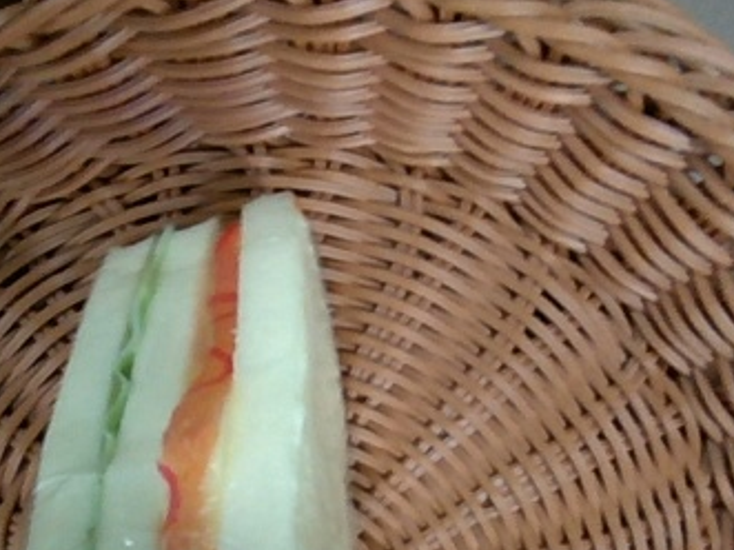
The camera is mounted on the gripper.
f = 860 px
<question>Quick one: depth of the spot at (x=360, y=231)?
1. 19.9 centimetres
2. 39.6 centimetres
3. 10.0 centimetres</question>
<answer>1. 19.9 centimetres</answer>
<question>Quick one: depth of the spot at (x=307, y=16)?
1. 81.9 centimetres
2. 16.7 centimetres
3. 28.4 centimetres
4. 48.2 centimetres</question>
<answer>2. 16.7 centimetres</answer>
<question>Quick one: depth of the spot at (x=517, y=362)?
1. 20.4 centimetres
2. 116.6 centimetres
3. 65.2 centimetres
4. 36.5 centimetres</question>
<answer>1. 20.4 centimetres</answer>
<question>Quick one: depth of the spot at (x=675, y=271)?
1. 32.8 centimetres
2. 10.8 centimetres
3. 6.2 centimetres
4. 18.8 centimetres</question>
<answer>4. 18.8 centimetres</answer>
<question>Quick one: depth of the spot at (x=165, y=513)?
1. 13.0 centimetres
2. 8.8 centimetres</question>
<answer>1. 13.0 centimetres</answer>
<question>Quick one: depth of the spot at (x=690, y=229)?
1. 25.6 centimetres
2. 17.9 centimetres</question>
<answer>2. 17.9 centimetres</answer>
